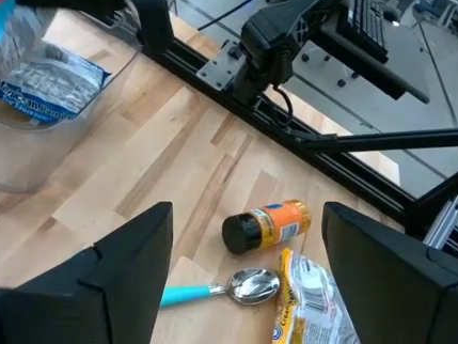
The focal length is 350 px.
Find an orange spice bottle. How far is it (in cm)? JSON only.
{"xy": [265, 228], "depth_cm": 39.1}
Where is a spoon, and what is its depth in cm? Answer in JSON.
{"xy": [227, 290], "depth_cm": 36.7}
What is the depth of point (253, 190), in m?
0.487
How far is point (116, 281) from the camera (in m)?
0.062
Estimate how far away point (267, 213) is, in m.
0.407
